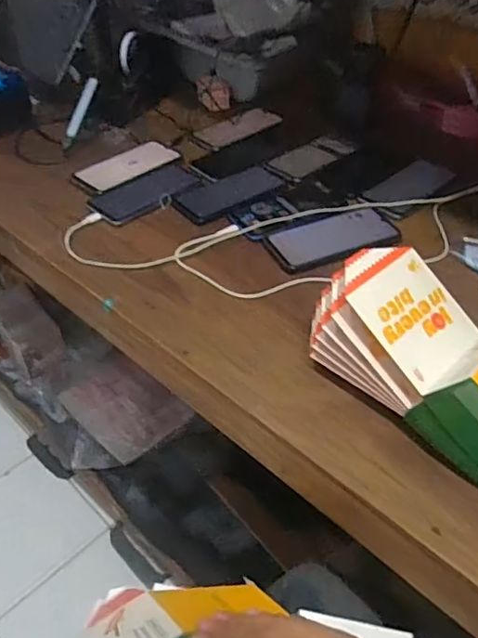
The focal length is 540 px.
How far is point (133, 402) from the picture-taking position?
45.64 inches

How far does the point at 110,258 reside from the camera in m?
0.692

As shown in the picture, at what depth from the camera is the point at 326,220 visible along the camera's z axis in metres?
0.734

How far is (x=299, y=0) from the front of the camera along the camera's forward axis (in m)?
0.957

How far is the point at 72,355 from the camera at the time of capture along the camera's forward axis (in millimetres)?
1231

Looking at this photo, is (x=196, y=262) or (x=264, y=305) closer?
(x=264, y=305)

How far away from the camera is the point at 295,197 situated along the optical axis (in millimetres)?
778

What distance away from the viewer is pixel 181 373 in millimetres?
567

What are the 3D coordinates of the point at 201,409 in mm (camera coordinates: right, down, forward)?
(-39, 96, 571)

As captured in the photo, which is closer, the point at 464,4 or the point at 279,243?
the point at 279,243

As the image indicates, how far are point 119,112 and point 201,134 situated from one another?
5.88 inches

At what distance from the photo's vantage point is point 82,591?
1156mm

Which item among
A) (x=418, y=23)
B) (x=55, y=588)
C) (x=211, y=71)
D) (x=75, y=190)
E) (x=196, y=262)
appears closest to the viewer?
(x=196, y=262)

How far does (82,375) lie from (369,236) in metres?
0.769

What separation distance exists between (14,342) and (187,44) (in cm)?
75.9

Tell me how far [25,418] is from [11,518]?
255 mm

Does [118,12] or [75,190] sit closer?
[75,190]

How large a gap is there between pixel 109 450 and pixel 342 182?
75.0cm

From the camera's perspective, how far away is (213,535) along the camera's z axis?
1027 mm

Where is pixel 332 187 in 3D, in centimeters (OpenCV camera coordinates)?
(13.6, -19.2, 79.7)

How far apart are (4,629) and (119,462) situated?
39.9 centimetres

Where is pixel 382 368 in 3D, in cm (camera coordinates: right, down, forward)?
(12.8, 4.4, 48.4)

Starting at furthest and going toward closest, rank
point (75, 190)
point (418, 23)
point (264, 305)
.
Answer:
point (418, 23) → point (75, 190) → point (264, 305)
